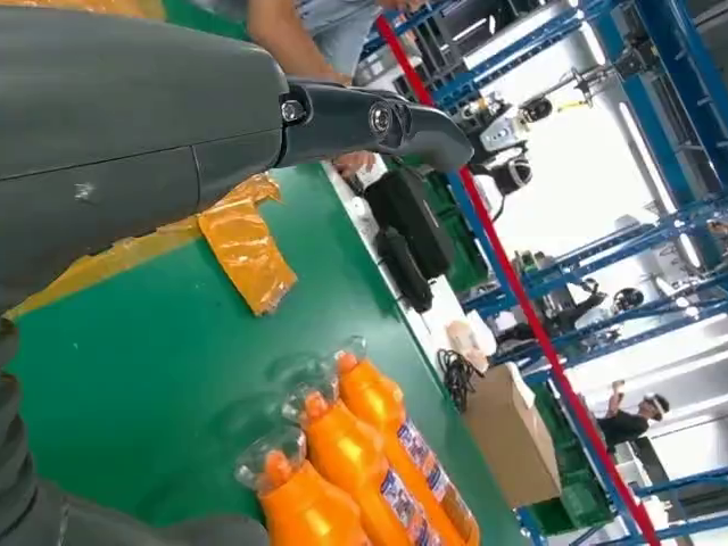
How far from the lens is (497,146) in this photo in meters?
3.075

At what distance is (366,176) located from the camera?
3.401 ft

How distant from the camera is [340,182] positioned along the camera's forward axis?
93.3cm

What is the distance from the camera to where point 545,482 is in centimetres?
89.4

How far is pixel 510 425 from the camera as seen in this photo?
2.939 ft
